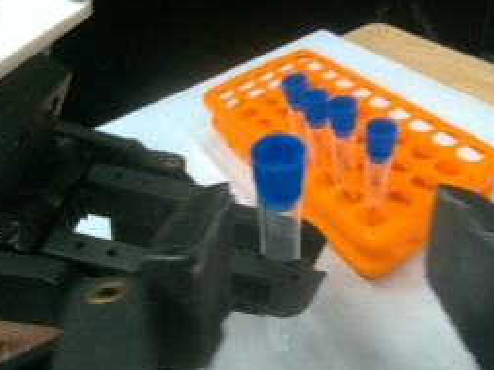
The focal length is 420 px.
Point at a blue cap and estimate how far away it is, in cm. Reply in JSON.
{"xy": [277, 150], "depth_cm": 12.1}
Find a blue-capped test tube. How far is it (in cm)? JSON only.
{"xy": [380, 127], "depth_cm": 21.1}
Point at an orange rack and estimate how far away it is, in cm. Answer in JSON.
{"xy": [440, 154], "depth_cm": 29.0}
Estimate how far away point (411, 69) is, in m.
0.50
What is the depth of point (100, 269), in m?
0.13
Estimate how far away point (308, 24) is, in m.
1.34
